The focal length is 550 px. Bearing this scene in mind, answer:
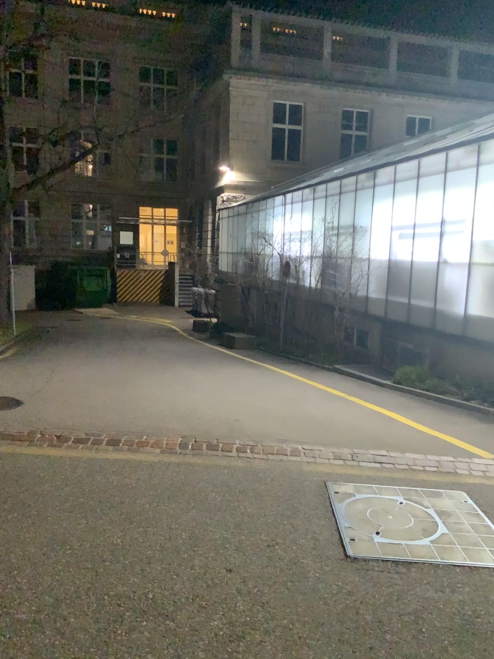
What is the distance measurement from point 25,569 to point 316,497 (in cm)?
202

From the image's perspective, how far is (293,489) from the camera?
4.12 m

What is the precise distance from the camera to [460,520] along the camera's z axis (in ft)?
12.3

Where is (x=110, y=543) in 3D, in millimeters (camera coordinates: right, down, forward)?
(-792, 1292, 3197)

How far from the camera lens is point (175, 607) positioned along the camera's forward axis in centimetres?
265

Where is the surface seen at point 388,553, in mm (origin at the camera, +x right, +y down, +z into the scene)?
(846, 1372, 3244)

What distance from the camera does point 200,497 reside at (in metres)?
3.90

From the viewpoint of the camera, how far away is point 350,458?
4.77m

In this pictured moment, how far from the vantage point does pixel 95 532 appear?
10.8 feet

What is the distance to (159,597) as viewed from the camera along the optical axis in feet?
8.93

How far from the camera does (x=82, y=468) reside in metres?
4.24

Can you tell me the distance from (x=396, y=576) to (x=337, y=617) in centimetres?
54

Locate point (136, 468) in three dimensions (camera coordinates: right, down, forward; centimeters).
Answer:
(-87, 115, 432)

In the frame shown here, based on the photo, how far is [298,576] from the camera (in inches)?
117
